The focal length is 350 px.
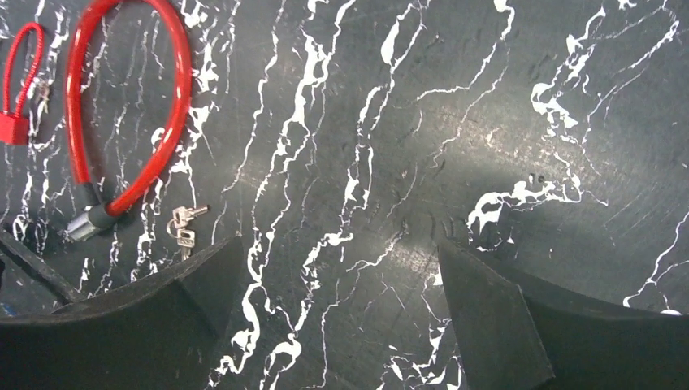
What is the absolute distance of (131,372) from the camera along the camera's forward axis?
72 mm

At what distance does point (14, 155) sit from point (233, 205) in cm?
34.2

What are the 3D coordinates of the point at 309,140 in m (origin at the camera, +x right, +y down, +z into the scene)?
(-0.027, -0.043, 0.263)

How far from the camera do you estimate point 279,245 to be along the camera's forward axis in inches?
11.01

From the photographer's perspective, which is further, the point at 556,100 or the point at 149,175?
the point at 149,175

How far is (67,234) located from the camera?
39.4 centimetres

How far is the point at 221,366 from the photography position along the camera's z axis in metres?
0.313

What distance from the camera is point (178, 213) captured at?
31.8 cm

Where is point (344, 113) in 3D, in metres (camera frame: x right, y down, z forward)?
(0.000, -0.061, 0.251)

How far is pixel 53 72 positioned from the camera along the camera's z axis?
0.385 m

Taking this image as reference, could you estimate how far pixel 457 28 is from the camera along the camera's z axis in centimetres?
21.8

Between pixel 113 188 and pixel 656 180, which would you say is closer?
pixel 656 180

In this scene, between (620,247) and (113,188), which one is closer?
(620,247)

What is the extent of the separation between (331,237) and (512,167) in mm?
130

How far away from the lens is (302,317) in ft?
0.904

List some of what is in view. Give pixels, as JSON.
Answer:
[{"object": "thick red loop cable lock", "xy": [131, 114]}]

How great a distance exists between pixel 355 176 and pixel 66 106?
1.073 ft

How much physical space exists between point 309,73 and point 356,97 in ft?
0.138
